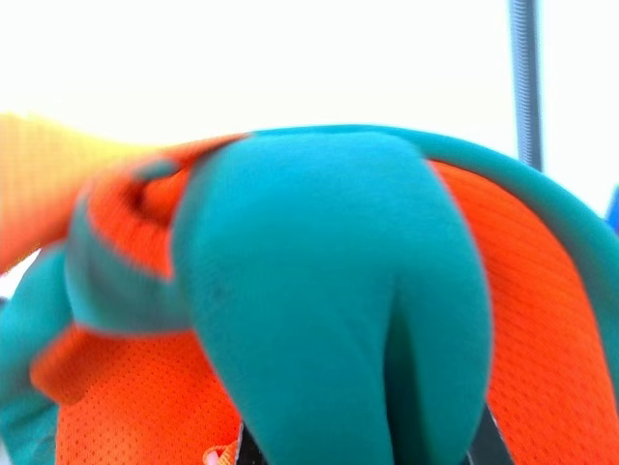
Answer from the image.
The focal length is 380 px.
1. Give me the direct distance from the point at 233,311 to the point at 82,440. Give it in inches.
About 2.8 in.
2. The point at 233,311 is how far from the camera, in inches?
Maybe 2.6 in.
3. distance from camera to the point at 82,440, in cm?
The camera is 9.9 cm from the point at 82,440.
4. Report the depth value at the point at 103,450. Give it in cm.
Depth: 9.9 cm.
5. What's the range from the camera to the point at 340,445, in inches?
The depth is 2.2 in.
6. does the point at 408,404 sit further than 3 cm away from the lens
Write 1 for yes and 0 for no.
1
